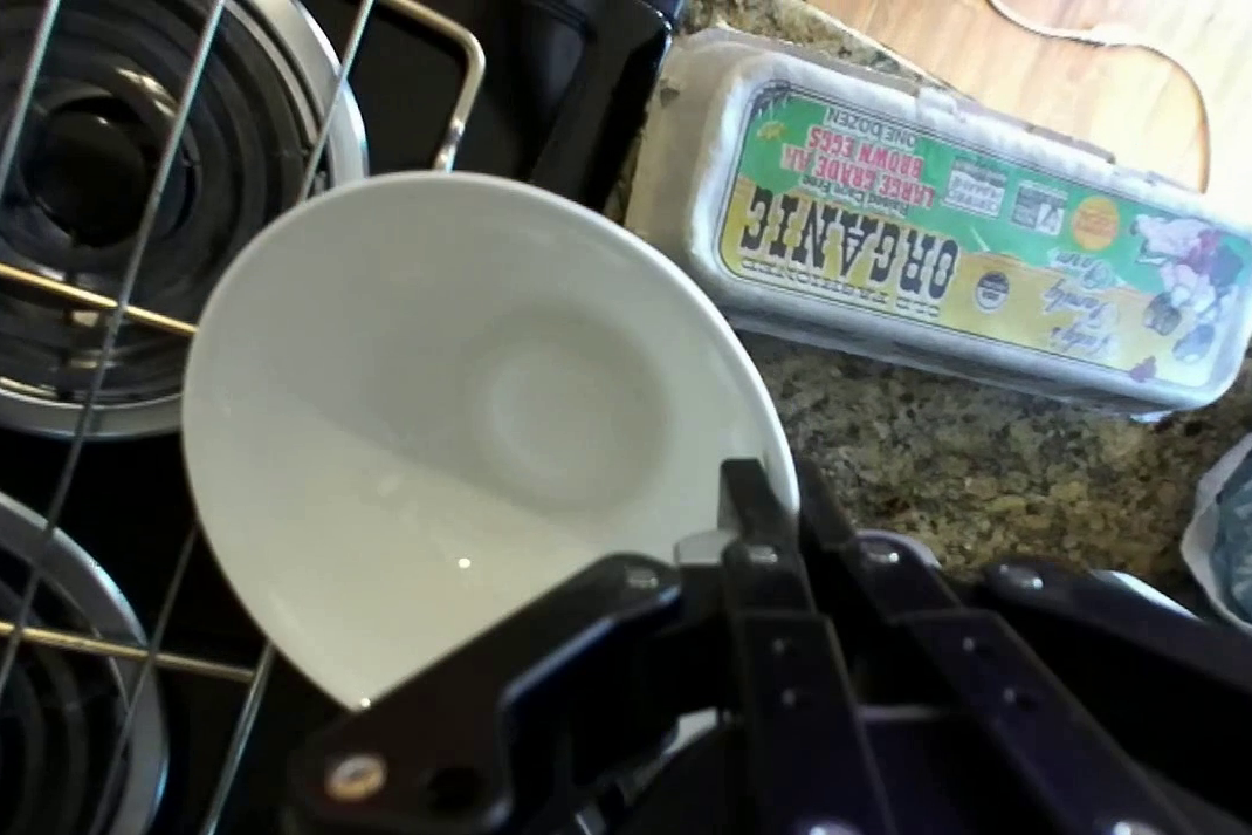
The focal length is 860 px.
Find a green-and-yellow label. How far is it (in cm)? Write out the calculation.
Location: (981, 252)
Opposite edges: (961, 331), (1013, 162)
Apparent size = sqrt((1013 - 961)^2 + (331 - 162)^2) = 177 px
Physical size ≈ 6.7 cm
Depth = focal length * physical size / apparent size = 860 * 6.7 / 177 = 32.6 cm
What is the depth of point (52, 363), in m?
0.295
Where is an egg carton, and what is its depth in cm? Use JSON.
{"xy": [692, 163], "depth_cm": 30.4}
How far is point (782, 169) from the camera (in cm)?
30.7
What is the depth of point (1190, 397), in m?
0.378
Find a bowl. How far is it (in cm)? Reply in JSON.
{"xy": [406, 433], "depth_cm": 19.9}
